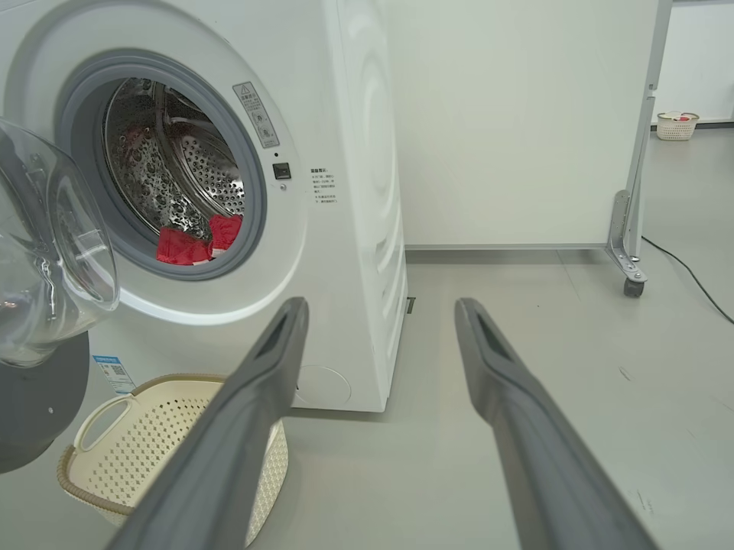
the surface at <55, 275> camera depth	388 mm
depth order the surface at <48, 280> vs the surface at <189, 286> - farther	the surface at <189, 286>
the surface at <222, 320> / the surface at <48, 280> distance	262 mm
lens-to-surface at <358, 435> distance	637 mm
